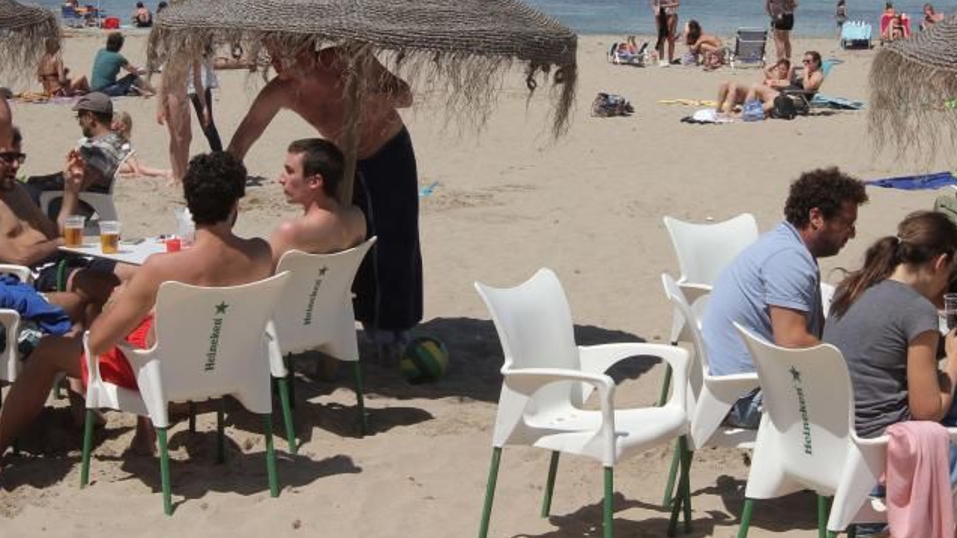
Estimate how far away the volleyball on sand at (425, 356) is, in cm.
661.7
